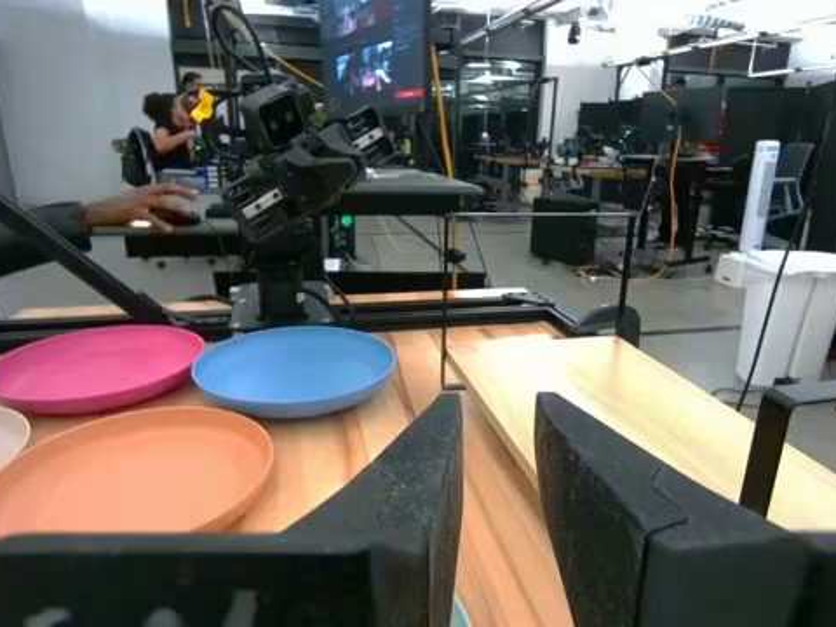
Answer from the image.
### How far forward must the end effector still travel before its fingertips draw even with the orange plate at x=159, y=469?
I'd say 26.9 centimeters.

### Am I to the right of the orange plate at x=159, y=469, meaning I should slide left?
Yep.

